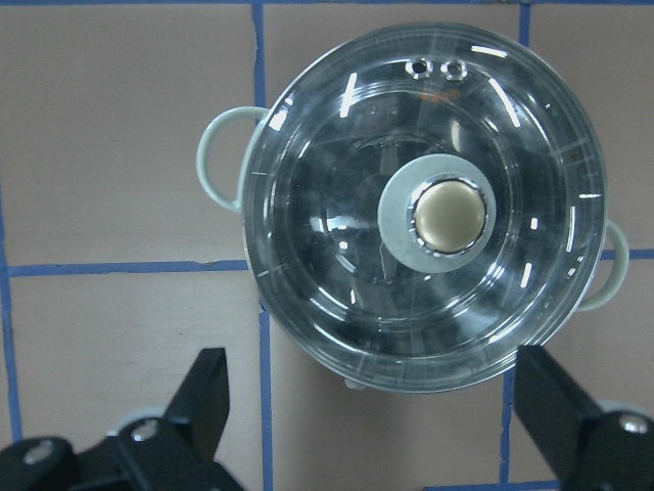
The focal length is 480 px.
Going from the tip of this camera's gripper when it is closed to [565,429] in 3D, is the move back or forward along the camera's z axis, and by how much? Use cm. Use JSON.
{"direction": "back", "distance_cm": 4.8}

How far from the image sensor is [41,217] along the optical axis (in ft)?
1.427

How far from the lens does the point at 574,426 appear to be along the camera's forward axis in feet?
0.355

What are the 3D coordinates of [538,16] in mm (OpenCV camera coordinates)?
(183, -205, 432)

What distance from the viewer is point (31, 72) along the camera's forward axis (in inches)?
16.49

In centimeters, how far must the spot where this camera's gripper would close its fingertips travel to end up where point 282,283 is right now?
17.5

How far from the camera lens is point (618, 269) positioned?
34.0 centimetres

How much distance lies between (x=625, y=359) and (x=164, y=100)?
20.11 inches

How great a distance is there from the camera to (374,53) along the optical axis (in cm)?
30.2

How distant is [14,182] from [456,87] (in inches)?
15.33

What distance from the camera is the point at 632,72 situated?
1.446 feet

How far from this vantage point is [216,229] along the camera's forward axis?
1.460 feet

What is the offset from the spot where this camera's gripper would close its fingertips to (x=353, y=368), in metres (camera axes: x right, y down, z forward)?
(0.001, 0.047, 0.169)

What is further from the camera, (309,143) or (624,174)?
(624,174)

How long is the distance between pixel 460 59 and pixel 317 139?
0.105 m

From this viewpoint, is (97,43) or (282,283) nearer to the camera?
(282,283)

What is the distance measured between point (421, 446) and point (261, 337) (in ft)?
0.645

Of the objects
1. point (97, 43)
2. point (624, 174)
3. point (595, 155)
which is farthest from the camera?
point (624, 174)

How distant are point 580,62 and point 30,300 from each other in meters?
0.555

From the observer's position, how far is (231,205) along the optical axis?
321 millimetres

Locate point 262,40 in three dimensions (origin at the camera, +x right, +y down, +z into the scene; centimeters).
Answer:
(-6.5, -18.1, 42.5)

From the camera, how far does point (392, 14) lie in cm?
42.6

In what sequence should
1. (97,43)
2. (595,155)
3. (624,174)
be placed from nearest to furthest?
(595,155), (97,43), (624,174)

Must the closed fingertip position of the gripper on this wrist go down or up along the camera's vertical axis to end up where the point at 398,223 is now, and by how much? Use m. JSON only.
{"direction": "up", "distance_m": 0.050}

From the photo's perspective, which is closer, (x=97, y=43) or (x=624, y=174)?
(x=97, y=43)

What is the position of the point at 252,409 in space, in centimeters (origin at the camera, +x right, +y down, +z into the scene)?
(-8.1, 16.2, 46.8)

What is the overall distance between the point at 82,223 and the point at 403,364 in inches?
12.40
